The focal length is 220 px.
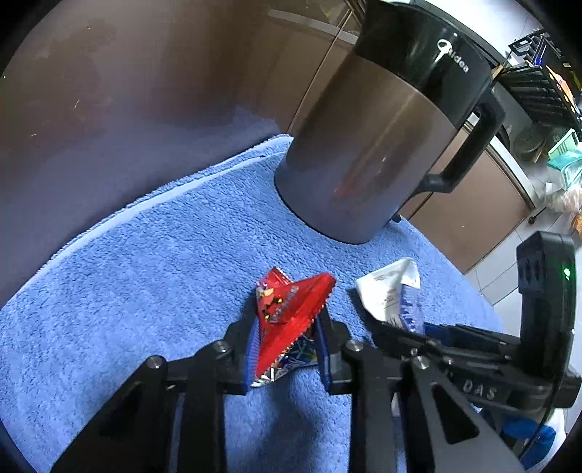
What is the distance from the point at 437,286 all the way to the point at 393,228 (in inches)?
4.16

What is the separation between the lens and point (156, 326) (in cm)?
11.0

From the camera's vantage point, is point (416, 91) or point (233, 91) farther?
point (233, 91)

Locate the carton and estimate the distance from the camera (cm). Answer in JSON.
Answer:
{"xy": [393, 294], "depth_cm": 15.9}

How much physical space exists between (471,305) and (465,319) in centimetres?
5.7

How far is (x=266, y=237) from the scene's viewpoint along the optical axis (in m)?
0.189

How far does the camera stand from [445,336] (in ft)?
0.475

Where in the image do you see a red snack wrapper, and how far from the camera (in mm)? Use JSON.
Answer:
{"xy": [291, 313], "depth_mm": 106}

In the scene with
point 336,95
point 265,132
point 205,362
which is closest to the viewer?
point 205,362

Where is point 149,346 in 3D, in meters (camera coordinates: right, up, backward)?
(-0.080, -0.059, -0.101)

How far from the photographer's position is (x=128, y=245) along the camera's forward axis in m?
0.132

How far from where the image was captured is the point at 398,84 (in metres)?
0.124

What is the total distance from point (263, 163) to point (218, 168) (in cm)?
6.0

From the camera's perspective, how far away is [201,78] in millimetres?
132

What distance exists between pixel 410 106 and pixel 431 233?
956 mm

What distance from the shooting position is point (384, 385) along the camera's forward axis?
5.5 cm

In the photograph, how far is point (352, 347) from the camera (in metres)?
0.077

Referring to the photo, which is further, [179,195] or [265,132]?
[265,132]

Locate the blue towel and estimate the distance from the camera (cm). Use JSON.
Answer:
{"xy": [145, 276], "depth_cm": 12.5}

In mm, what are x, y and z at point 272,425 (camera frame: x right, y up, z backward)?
(-9, -106, -99)

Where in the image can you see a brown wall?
(108, 91)
